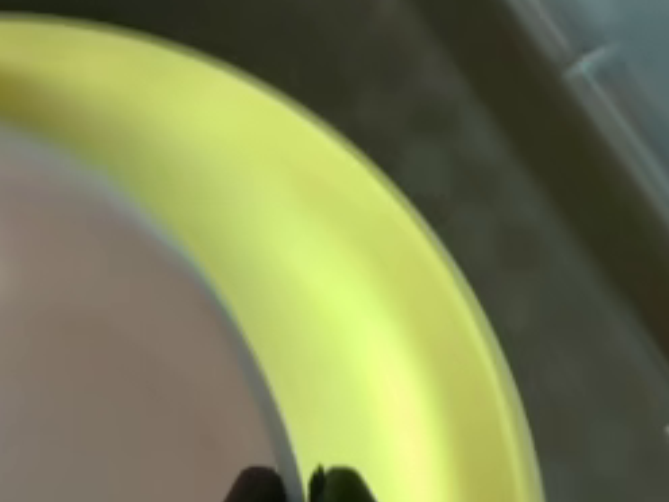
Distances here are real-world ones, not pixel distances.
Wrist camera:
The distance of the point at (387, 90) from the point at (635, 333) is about 7.7 centimeters.
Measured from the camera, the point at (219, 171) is 18.3 centimeters away.
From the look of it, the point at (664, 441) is 19.1 centimeters from the camera.
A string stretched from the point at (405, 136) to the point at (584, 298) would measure 5.3 centimeters.
